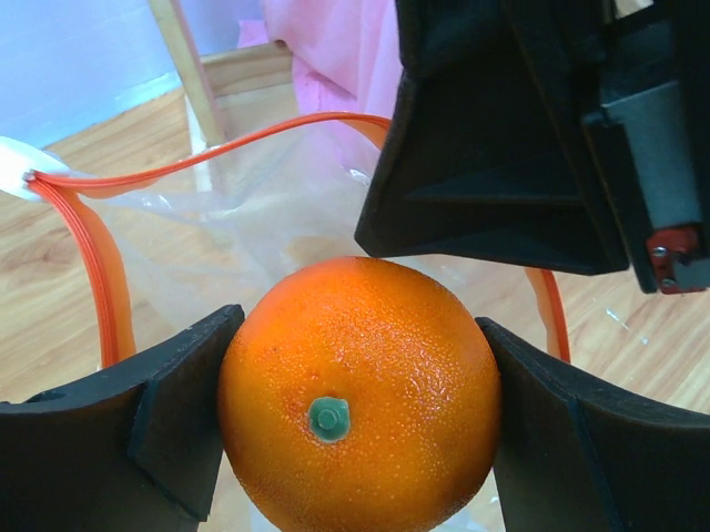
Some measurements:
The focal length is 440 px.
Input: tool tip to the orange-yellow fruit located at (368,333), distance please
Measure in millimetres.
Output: 52 millimetres
